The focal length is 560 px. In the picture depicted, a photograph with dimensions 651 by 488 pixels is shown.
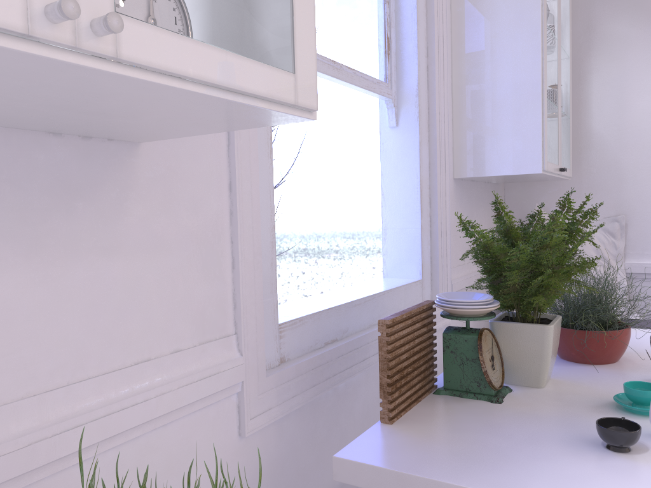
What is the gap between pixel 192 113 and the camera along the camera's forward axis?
763mm

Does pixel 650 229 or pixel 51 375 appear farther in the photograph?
pixel 650 229

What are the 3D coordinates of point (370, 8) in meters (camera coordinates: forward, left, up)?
(2.19, -0.18, 0.91)

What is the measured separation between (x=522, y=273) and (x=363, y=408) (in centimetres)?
74

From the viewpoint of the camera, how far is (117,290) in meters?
1.01

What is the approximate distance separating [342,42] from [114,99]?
1.48 metres

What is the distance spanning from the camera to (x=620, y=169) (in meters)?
3.07

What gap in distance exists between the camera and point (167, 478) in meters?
1.11

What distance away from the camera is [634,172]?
303 cm

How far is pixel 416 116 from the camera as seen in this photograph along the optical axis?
7.62ft

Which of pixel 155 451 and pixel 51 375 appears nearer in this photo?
pixel 51 375

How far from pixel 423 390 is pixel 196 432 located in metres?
0.57

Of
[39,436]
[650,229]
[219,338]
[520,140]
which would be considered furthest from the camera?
[650,229]

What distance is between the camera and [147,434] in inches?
41.9

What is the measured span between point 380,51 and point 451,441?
162cm

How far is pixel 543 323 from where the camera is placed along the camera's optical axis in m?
1.52

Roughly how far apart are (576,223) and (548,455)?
2.20ft

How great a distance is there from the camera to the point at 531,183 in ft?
10.8

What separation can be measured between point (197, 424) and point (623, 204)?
8.98 feet

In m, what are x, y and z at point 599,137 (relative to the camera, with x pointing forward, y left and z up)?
(3.11, -1.51, 0.59)

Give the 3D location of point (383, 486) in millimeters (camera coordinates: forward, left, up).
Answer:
(1050, -108, -452)

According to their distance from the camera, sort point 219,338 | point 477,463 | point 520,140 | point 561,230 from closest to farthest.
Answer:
point 477,463 → point 219,338 → point 561,230 → point 520,140
